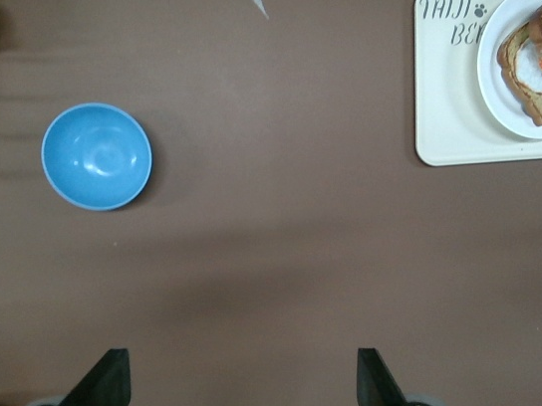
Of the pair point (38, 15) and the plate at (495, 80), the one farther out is the plate at (495, 80).
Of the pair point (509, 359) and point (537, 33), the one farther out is point (509, 359).
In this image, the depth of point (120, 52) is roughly 522 mm.
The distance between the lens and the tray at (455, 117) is 592 mm.
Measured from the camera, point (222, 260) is 576 mm away.
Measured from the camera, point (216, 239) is 571 mm away.
